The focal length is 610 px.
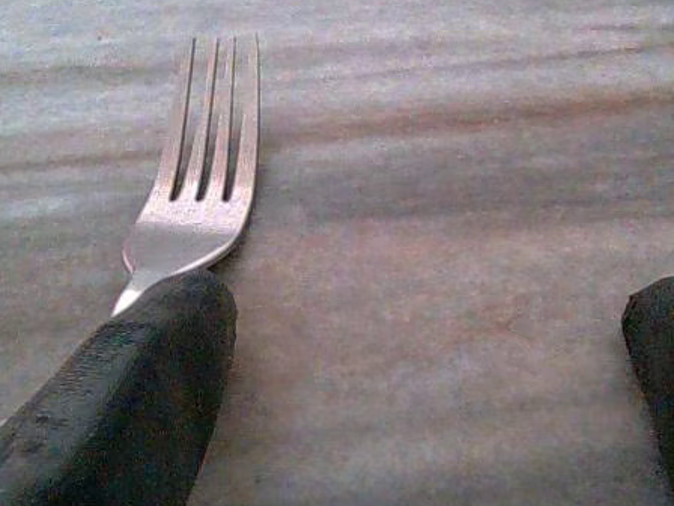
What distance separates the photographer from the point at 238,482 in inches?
3.38

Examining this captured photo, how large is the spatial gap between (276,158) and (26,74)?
0.078 meters

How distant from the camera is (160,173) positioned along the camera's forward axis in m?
0.127

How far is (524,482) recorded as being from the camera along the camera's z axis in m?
0.081

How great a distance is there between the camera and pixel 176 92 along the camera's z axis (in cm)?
14.4

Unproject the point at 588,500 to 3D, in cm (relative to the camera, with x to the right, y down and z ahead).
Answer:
(3.4, 3.3, 7.9)

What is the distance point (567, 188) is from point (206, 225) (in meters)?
0.069

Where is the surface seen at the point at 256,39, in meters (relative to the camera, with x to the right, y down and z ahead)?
(-0.020, -0.054, 0.157)

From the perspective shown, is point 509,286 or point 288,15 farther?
point 288,15

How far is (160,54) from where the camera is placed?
15.8 centimetres

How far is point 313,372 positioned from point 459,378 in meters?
0.023

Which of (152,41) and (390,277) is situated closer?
(390,277)

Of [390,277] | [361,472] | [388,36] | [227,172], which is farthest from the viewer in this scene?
[388,36]

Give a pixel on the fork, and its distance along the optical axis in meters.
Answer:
(197,181), 0.126 meters

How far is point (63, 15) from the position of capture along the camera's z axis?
0.584ft

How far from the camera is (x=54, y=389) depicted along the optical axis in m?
0.066

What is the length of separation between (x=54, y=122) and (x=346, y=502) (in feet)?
0.365

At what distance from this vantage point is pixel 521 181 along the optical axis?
11.6 cm
